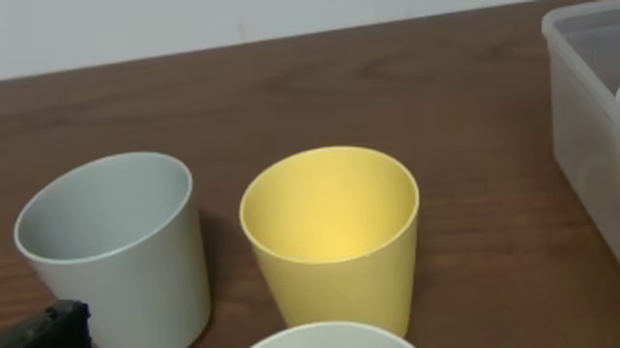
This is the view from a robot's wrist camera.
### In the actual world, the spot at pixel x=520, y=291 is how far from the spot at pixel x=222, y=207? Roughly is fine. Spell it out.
eight inches

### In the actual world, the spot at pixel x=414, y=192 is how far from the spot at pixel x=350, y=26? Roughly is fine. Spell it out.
fourteen inches

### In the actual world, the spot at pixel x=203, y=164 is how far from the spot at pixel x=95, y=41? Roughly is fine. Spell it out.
nine inches

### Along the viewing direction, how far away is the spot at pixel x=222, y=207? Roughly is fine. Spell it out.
sixteen inches

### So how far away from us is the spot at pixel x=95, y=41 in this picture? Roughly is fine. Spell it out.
twenty-three inches

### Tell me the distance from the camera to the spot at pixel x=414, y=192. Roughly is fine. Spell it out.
ten inches

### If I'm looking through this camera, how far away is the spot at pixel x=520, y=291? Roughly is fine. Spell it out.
twelve inches

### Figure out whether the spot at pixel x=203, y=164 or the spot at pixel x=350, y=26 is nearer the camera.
the spot at pixel x=203, y=164

